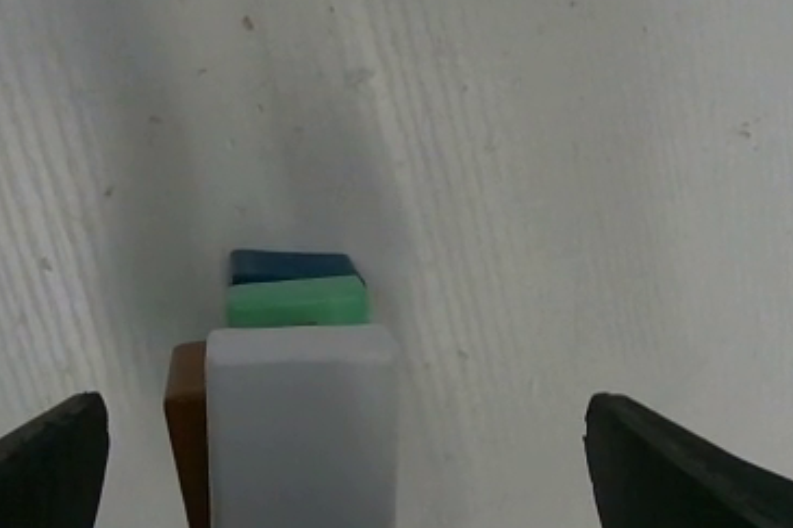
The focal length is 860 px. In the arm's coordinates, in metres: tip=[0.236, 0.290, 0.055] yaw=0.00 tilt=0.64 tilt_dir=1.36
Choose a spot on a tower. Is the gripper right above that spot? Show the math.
Tower: at (300, 496)
Where the gripper would land: (352, 394)
Gap right in the image ≈ -0.011 m
Gap up in the image ≈ -0.010 m
Image right, in the arm's axes = (cos(yaw), sin(yaw)) = (cos(0.00), sin(0.00)) = (1.000, 0.000)
Image up, in the arm's axes = (-sin(yaw), cos(yaw)) = (0.000, 1.000)
Move = gap right × image right + gap up × image up = -0.011 × (1.000, 0.000) + (-0.010) × (0.000, 1.000) = (-0.011, -0.010) m
Target = tip + move = (0.236, 0.290) + (-0.011, -0.010) = (0.225, 0.280) m
Length of the move = √((-0.011)² + (-0.010)²) = 0.015 m
Lined up (within 0.02 m)? 0.015 < 0.02, so yes
